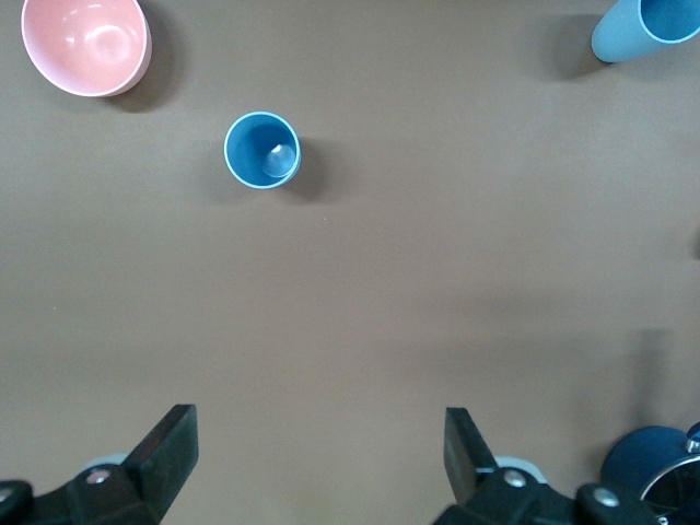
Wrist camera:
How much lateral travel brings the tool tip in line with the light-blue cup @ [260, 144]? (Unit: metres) left by 0.10 metres
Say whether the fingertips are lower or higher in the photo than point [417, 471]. higher
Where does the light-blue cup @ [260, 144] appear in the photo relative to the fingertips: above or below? above
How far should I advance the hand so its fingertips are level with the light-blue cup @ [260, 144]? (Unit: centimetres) approx. 38 centimetres
